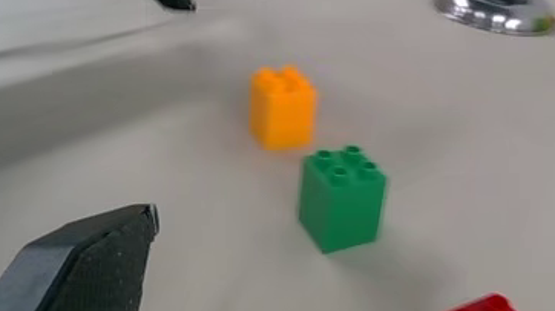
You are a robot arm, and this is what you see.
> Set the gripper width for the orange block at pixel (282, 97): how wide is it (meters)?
Roughly 0.040m
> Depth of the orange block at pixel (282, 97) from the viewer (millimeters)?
Roughly 356mm
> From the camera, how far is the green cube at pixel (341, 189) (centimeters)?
Roughly 28.1cm
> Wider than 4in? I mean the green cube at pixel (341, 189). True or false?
False
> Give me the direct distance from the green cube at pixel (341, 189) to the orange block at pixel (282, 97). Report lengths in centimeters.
Roughly 9.8cm
